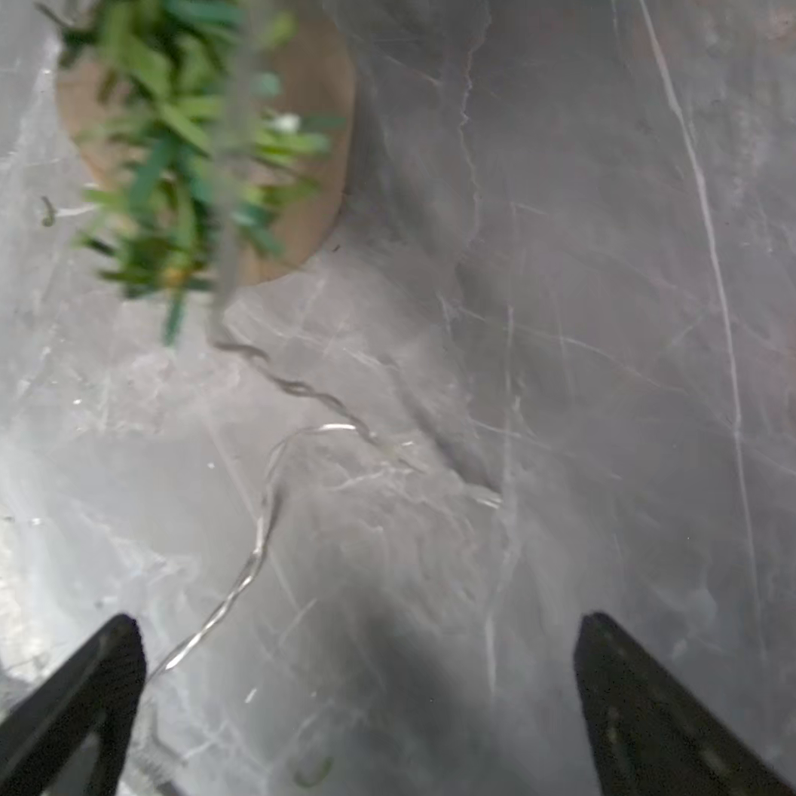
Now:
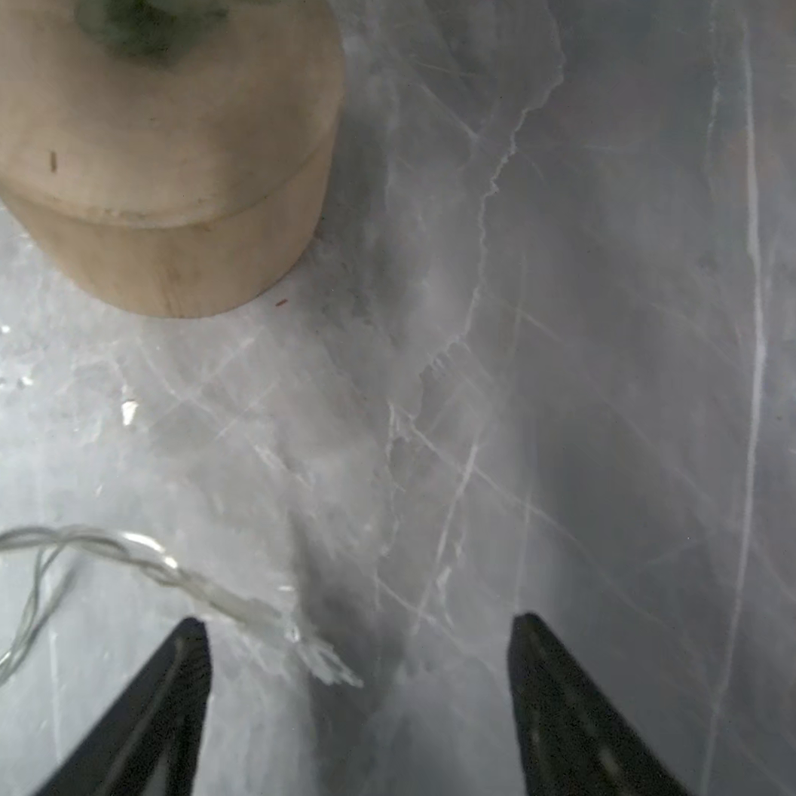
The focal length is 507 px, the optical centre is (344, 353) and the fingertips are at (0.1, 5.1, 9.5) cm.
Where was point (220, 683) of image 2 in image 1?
[384, 518]
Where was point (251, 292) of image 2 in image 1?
[312, 247]
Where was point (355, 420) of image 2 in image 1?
[418, 315]
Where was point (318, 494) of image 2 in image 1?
[409, 373]
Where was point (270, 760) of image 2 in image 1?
[435, 558]
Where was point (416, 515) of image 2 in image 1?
[483, 368]
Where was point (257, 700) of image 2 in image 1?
[413, 522]
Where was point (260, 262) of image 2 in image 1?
[314, 224]
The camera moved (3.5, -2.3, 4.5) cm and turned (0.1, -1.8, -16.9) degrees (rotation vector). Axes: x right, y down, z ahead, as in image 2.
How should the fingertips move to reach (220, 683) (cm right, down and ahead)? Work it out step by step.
Match in image 1: (384, 518)
Lens distortion: small
Without the rotation = (384, 518) rotated by (-0.1, 1.8, 16.9) degrees = (350, 526)
Disparity in y = 526 − 683 = -157 px
Pixels from centre = 526 − 353 = 173 px
Depth = (focal length × move down − pixels from centre × move ahead) / disparity = (507 × (-2.3) − 173 × 4.5) / (-157) = (-1166.1 − 778.5) / (-157) = -1944.6 / (-157) = 12.4 cm
Right of the camera ≈ -3.1 cm
Down from the camera ≈ 7.6 cm
From the fingertips = (right, down, depth) − fingertips = (-3.1, 7.6, 12.4) − (0.1, 5.1, 9.5) = (-3.2, 2.5, 2.9) cm
If I closed now, would that point be between the fingertips? no
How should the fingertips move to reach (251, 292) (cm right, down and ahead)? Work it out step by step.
Match in image 1: (312, 247)
Lens distortion: small
Without the rotation = (312, 247) rotated by (-0.1, 1.8, 16.9) degrees = (360, 246)
Disparity in x = 360 − 251 = 109 px
Pixels from centre = 360 − 344 = 16 px
Depth = (focal length × move right − pixels from centre × move ahead) / disparity = (507 × 3.5 − 16 × 4.5) / 109 = (1774.5 − 72) / 109 = 1702.5 / 109 = 15.6 cm
Right of the camera = (x − centre x) × depth / focal length = (251 − 344) × 15.6 / 507 = -2.9 cm
Down from the camera = (y − centre y) × depth / focal length = (292 − 353) × 15.6 / 507 = -1.9 cm
From the fingertips = (right, down, depth) − fingertips = (-2.9, -1.9, 15.6) − (0.1, 5.1, 9.5) = (-3.0, -7.0, 6.1) cm
If I closed now, would that point be between the fingertips? no
